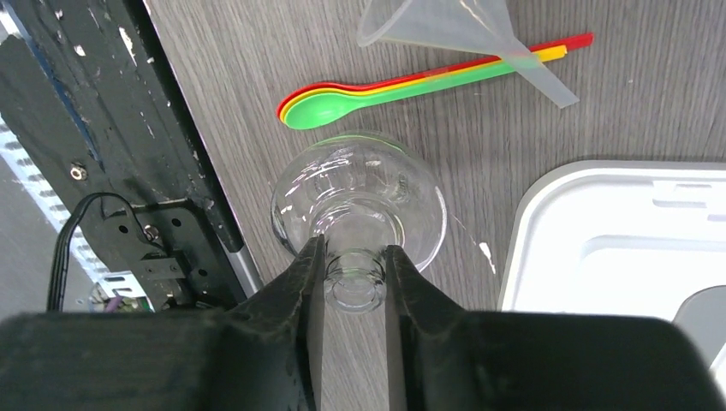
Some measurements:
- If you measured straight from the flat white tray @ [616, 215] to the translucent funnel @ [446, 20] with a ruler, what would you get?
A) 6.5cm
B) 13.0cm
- B) 13.0cm
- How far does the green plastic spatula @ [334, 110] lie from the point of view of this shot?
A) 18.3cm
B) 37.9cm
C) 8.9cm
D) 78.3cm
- A) 18.3cm
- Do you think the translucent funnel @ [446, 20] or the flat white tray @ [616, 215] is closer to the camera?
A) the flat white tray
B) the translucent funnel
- B) the translucent funnel
